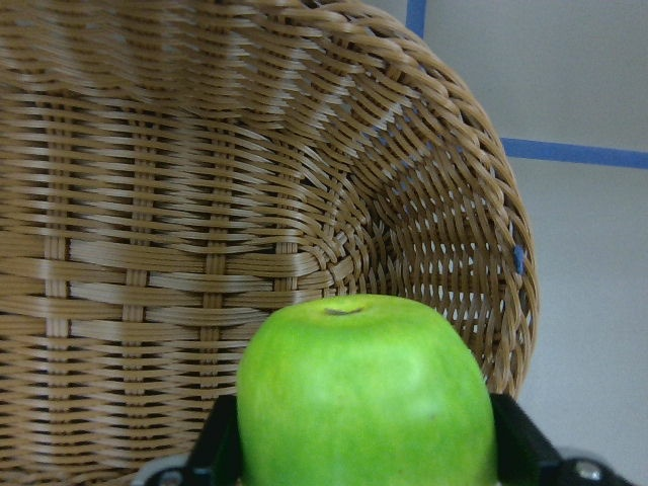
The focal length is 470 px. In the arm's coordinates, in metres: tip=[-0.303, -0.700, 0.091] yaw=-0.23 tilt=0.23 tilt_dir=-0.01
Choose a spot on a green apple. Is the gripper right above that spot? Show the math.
Green apple: at (363, 396)
Going straight down, the gripper lands at: (360, 412)
Error right in the image ≈ -0.007 m
Error up in the image ≈ 0.018 m
Image right, in the arm's axes = (cos(yaw), sin(yaw)) = (cos(-0.23), sin(-0.23)) = (0.974, -0.228)
Image up, in the arm's axes = (-sin(yaw), cos(yaw)) = (0.228, 0.974)
Move = error right * image right + error up * image up = -0.007 * (0.974, -0.228) + 0.018 * (0.228, 0.974) = (-0.003, 0.019) m
Goal = tip + move = (-0.303, -0.700) + (-0.003, 0.019) = (-0.306, -0.681) m
Length of the move = sqrt((-0.003)^2 + 0.019^2) = 0.019 m
Lined up (within 0.02 m)? 0.019 < 0.02, so yes
